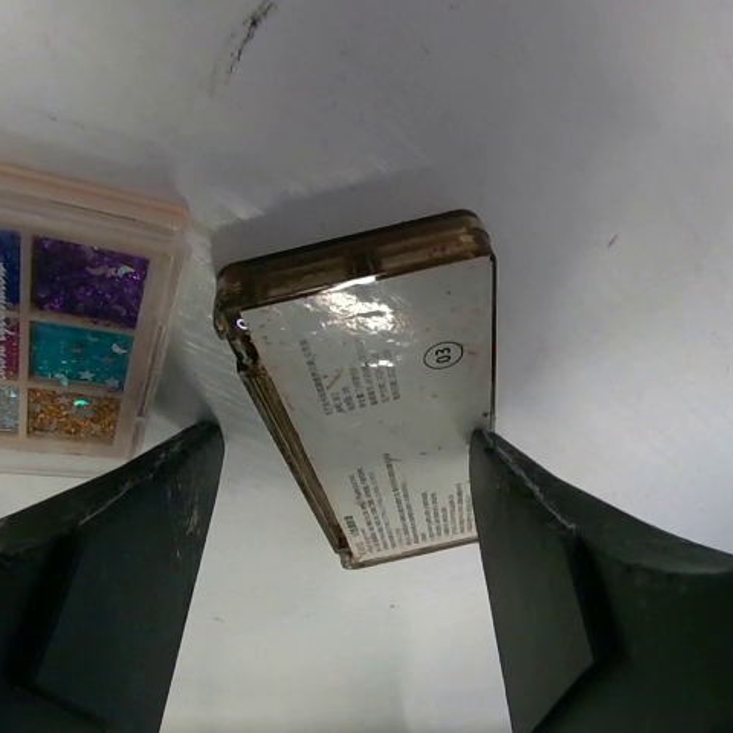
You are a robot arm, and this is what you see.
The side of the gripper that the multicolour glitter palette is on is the left.
